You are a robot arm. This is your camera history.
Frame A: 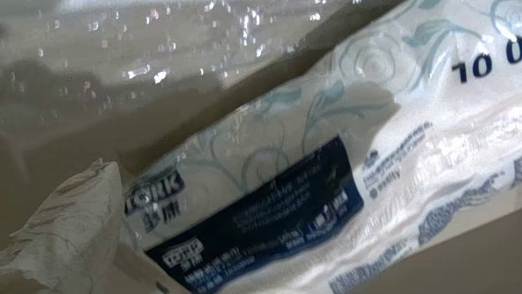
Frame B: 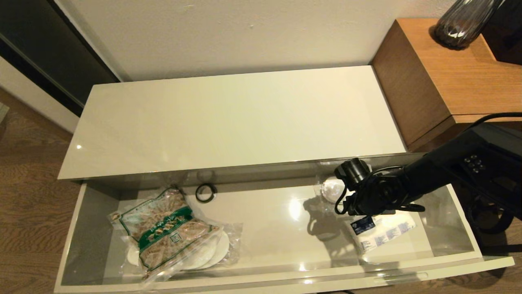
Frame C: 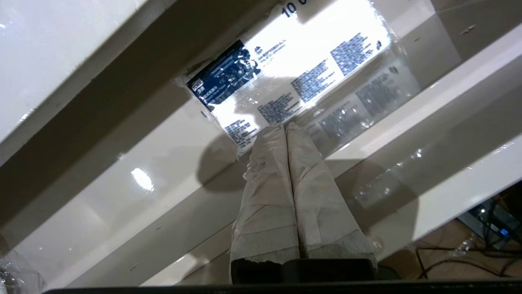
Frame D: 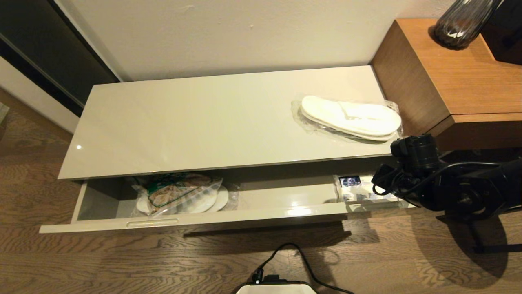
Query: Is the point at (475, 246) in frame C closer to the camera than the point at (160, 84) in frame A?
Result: no
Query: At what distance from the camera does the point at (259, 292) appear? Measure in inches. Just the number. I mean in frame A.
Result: 7.6
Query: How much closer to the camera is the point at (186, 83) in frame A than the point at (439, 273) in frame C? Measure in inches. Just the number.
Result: 25.2
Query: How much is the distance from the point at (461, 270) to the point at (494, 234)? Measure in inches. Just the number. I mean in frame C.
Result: 6.6
